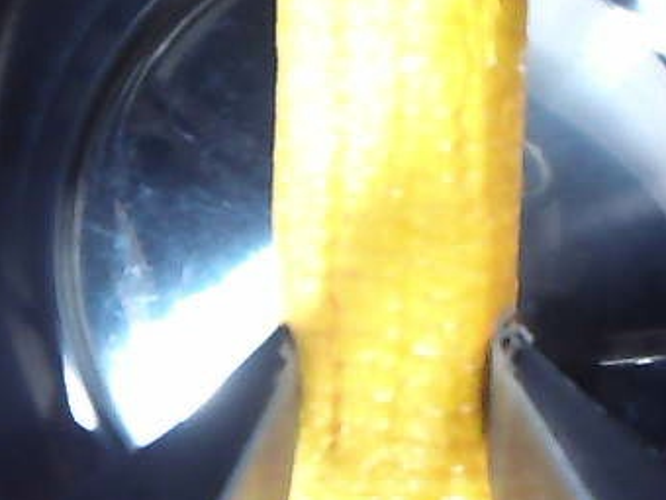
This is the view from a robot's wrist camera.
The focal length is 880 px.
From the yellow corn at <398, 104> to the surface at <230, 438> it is 51 mm.
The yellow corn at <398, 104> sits 123 mm from the camera.
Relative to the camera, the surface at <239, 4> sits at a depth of 185 mm.
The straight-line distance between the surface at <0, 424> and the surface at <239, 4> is 96 mm.
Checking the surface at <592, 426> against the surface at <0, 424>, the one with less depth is the surface at <592, 426>.
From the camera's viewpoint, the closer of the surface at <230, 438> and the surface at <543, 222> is the surface at <230, 438>.
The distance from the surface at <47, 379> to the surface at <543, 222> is 107 mm.
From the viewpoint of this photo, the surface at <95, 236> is 193 mm away.
